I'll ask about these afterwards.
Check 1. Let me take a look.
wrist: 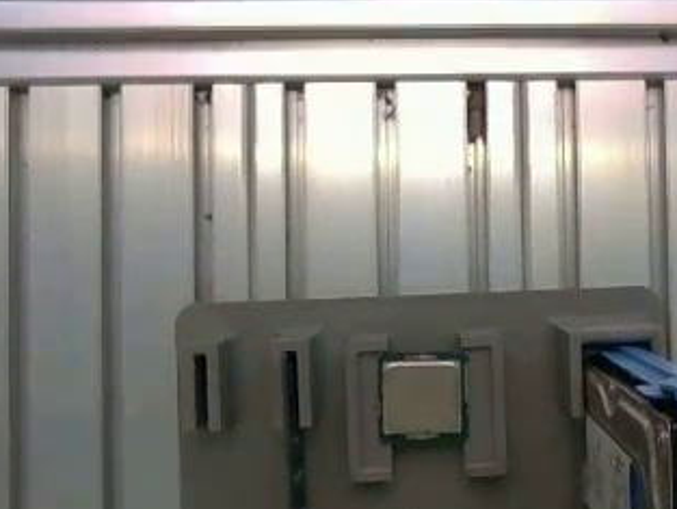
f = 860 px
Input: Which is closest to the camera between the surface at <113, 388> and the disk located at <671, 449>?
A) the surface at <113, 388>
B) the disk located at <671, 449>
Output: B
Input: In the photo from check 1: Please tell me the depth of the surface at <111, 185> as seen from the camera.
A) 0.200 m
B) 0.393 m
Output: B
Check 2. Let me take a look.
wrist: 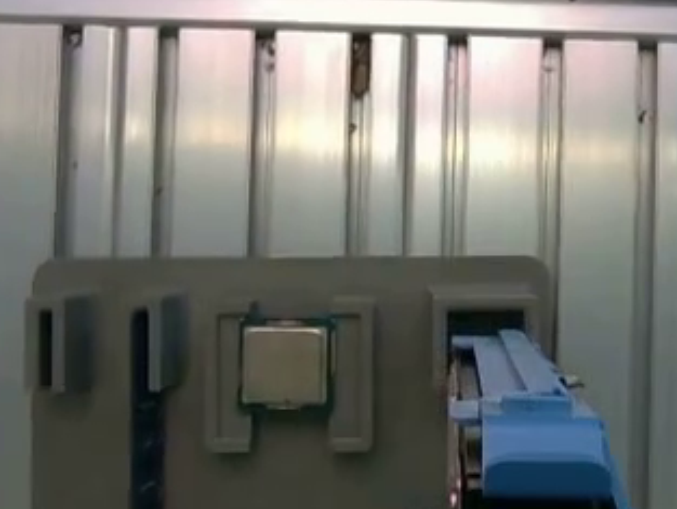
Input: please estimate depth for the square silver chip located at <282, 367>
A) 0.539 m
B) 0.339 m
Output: B
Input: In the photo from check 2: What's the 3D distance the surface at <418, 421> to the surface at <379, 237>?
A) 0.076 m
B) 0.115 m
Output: A
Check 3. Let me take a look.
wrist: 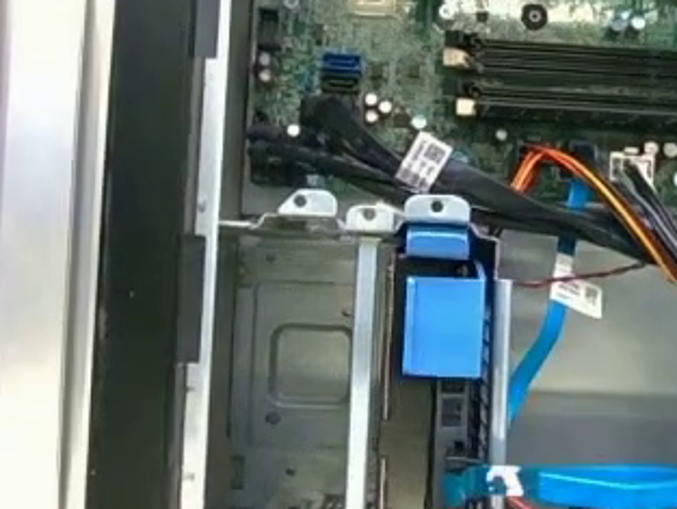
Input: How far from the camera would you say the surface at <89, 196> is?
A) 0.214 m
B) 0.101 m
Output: A
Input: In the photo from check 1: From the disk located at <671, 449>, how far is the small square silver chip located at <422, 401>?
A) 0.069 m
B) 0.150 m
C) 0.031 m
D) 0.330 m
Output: B
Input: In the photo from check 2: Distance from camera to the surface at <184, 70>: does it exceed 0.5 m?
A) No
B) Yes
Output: A
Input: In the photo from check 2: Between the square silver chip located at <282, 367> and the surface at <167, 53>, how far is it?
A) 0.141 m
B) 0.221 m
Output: A
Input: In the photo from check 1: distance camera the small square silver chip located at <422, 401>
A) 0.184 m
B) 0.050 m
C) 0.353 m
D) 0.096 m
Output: C
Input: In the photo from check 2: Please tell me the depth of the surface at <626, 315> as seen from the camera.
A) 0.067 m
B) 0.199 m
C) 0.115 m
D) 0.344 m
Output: D
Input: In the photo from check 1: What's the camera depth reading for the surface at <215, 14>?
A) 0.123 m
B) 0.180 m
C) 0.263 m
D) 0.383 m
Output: D
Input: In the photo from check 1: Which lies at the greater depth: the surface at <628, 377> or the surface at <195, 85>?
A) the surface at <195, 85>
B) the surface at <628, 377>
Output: A
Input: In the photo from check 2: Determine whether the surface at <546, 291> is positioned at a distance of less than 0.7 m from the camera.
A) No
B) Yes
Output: B
